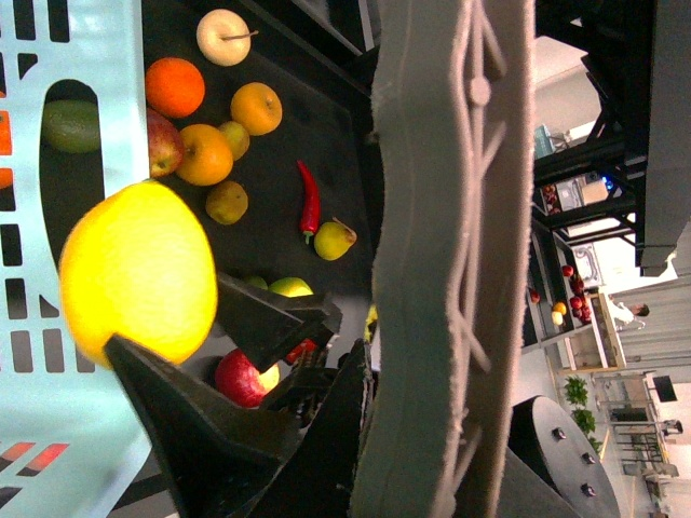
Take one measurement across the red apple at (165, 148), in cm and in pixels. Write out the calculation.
Actual size ≈ 6.7 cm
Edges: (164, 118), (167, 174)
Apparent size = √((167 − 164)² + (174 − 118)²) = 56 px
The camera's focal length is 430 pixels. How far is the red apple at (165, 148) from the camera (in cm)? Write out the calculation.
Distance = focal length × actual size / apparent size = 430 × 6.7 / 56 = 51.4 cm
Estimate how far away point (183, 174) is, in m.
0.565
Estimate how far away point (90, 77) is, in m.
0.210
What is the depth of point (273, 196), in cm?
73.8
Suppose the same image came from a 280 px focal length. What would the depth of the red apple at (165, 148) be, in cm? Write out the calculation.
Distance = focal length × actual size / apparent size = 280 × 6.7 / 56 = 33.5 cm
